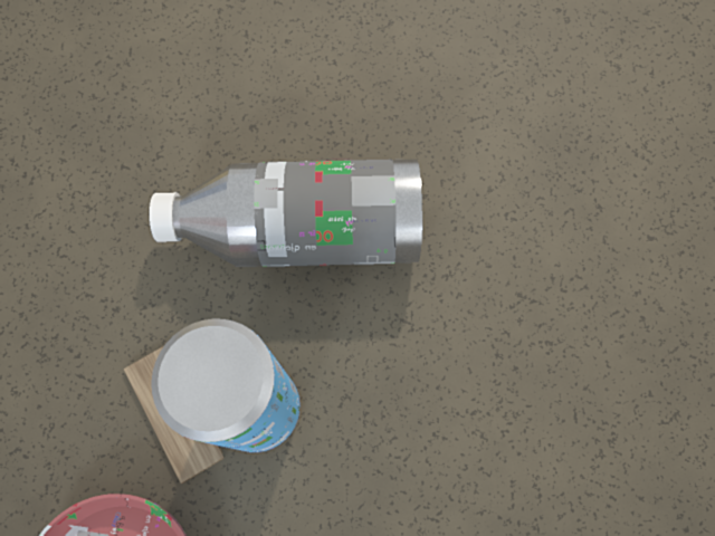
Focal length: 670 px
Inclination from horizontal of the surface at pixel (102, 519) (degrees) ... 0 degrees
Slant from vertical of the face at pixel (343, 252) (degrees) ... 19 degrees
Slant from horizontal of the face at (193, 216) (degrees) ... 37 degrees
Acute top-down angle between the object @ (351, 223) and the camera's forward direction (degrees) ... 90 degrees
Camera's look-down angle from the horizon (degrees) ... 73 degrees
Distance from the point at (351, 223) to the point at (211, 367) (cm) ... 13.4 centimetres
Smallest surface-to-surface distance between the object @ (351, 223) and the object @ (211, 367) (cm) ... 5.6 centimetres
